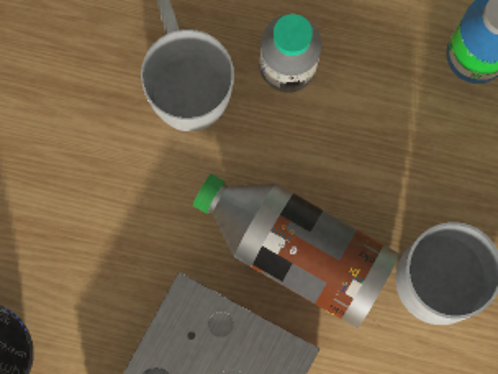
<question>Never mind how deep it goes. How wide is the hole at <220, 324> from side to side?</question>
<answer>0.020 metres.</answer>
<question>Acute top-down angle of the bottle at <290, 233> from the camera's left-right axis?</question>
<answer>30°.</answer>
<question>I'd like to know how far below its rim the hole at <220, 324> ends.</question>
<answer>0.005 metres.</answer>
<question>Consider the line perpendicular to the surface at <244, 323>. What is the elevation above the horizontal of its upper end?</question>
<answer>90°.</answer>
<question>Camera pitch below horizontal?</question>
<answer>81°.</answer>
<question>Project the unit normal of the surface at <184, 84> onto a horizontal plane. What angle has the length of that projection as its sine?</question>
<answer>0°.</answer>
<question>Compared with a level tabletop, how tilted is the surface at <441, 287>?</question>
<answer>0°.</answer>
